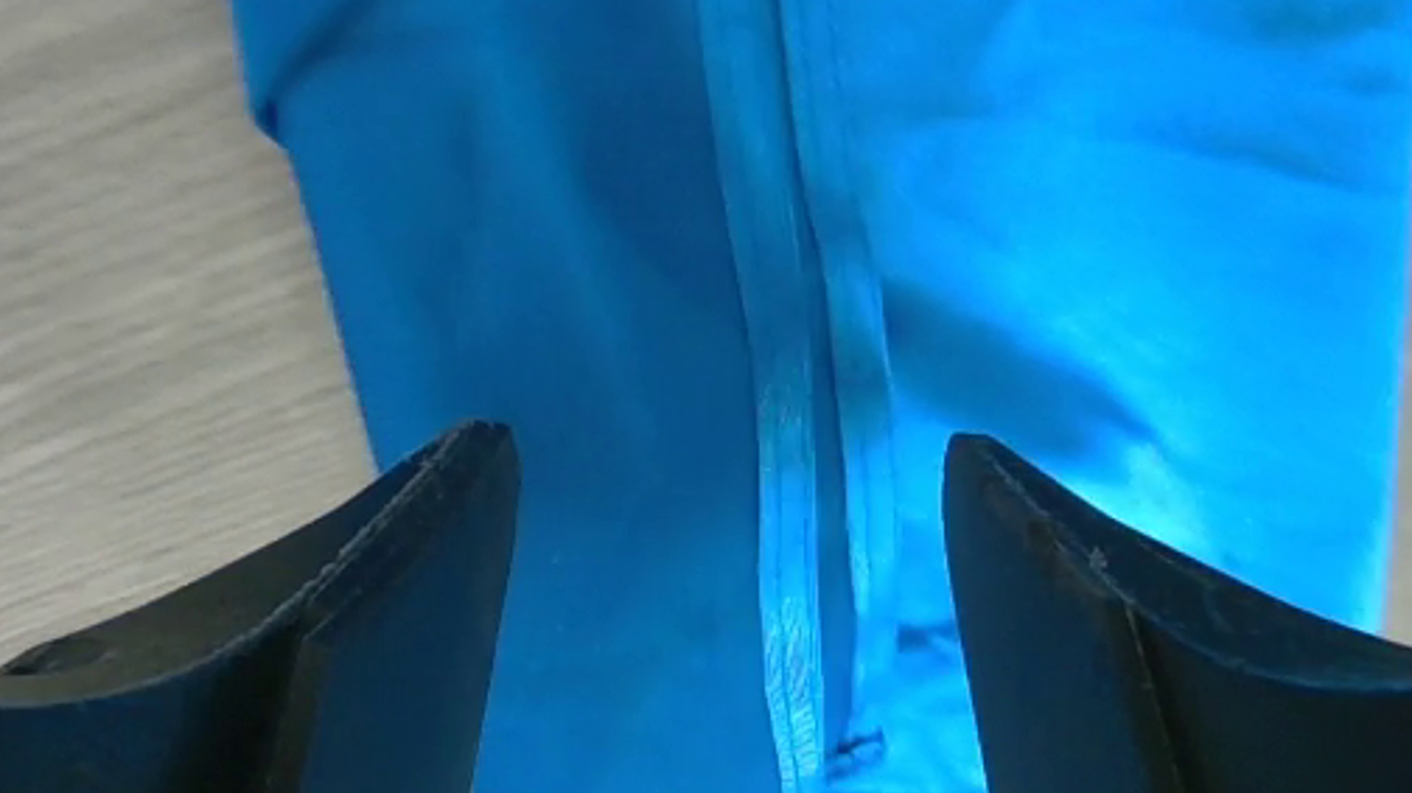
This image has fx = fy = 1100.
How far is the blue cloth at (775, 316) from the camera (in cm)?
18.1
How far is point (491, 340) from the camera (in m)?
0.173
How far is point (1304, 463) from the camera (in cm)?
19.2
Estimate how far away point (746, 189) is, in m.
0.169
